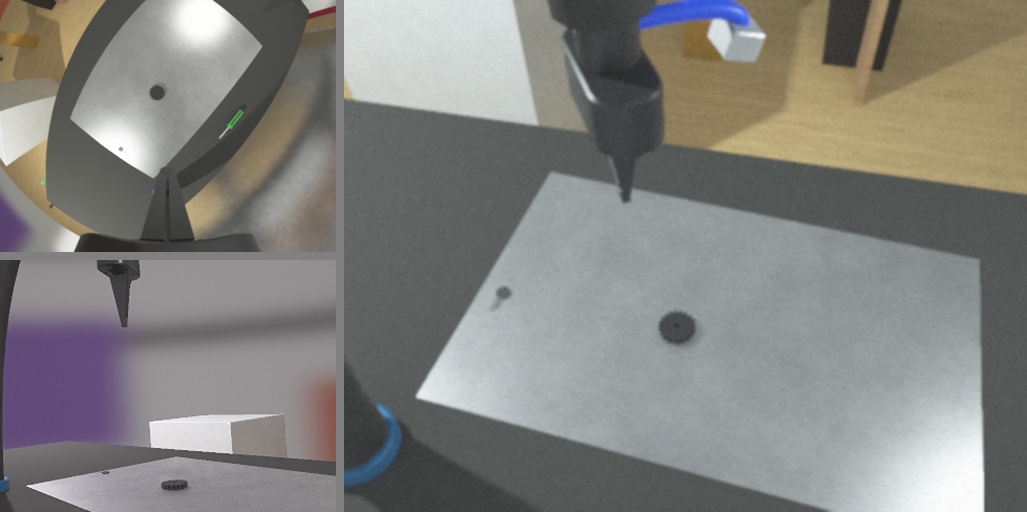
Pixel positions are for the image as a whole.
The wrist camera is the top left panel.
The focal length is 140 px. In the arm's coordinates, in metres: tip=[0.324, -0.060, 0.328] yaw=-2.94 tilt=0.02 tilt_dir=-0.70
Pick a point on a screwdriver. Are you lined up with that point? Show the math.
Screwdriver: pixel (233, 120)
Where the gripper would land: (168, 112)
Error right in the picture ≈ 0.211 m
Error up in the picture ≈ -0.020 m
Picture right, in the arm's axes = (cos(yaw), sin(yaw)) = (cos(-2.94), sin(-2.94)) = (-0.980, -0.200)
Picture up, in the arm's axes = (-sin(yaw), cos(yaw)) = (0.200, -0.980)
Move = error right · picture right + error up · picture up = 0.211 · (-0.980, -0.200) + (-0.020) · (0.200, -0.980) = (-0.211, -0.023) m
Goal = tip + move = (0.324, -0.060) + (-0.211, -0.023) = (0.113, -0.083) m
Length of the move = √((-0.211)² + (-0.023)²) = 0.212 m
Lined up (within 0.02 m)? 0.212 ≥ 0.02, so no
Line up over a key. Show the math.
Key: pixel (122, 150)
Where the gripper would land: (168, 112)
Error right in the picture ≈ -0.165 m
Error up in the picture ≈ -0.135 m
Picture right, in the arm's axes = (cos(yaw), sin(yaw)) = (cos(-2.94), sin(-2.94)) = (-0.980, -0.200)
Picture up, in the arm's axes = (-sin(yaw), cos(yaw)) = (0.200, -0.980)
Move = error right · picture right + error up · picture up = -0.165 · (-0.980, -0.200) + (-0.135) · (0.200, -0.980) = (0.135, 0.165) m
Goal = tip + move = (0.324, -0.060) + (0.135, 0.165) = (0.459, 0.105) m
Length of the move = √(0.135² + 0.165²) = 0.213 m
Lined up to begin with (within 0.02 m)? 0.213 ≥ 0.02, so no
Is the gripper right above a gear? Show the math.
Gear: pixel (156, 95)
Where the gripper would land: (168, 112)
Error right in the picture ≈ -0.037 m
Error up in the picture ≈ 0.055 m
Picture right, in the arm's axes = (cos(yaw), sin(yaw)) = (cos(-2.94), sin(-2.94)) = (-0.980, -0.200)
Picture up, in the arm's axes = (-sin(yaw), cos(yaw)) = (0.200, -0.980)
Move = error right · picture right + error up · picture up = -0.037 · (-0.980, -0.200) + 0.055 · (0.200, -0.980) = (0.047, -0.046) m
Goal = tip + move = (0.324, -0.060) + (0.047, -0.046) = (0.371, -0.106) m
Length of the move = √(0.047² + (-0.046)²) = 0.066 m
Lined up (within 0.02 m)? 0.066 ≥ 0.02, so no
